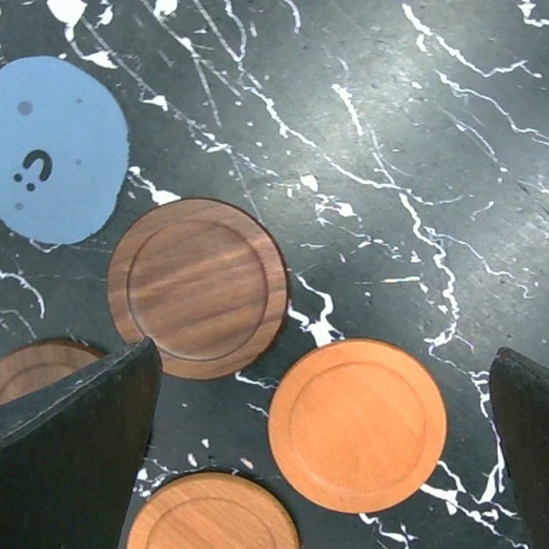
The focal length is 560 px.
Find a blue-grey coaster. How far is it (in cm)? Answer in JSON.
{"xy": [44, 137], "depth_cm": 27.0}
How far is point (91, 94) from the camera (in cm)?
26.8
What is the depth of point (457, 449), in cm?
28.9
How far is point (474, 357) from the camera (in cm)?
28.4
